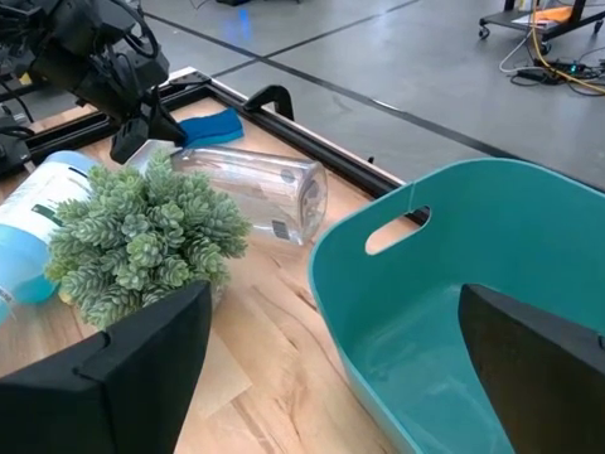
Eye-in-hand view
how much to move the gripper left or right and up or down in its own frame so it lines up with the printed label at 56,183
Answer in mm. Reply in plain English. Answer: To center the printed label at 56,183 on the tool axis, the gripper moves 262 mm to the left and 49 mm down.
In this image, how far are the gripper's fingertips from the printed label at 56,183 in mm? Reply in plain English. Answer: The printed label at 56,183 is located 412 mm from the end effector's fingertips.
